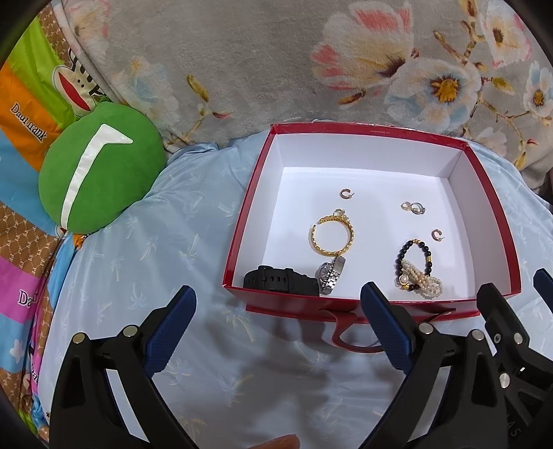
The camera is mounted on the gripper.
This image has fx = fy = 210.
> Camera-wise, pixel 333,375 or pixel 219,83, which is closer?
Pixel 333,375.
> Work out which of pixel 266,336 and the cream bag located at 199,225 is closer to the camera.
I can't tell, because I don't see any cream bag.
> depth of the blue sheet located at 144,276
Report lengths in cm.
28.7 centimeters.
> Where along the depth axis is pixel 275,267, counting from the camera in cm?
26.8 centimeters.
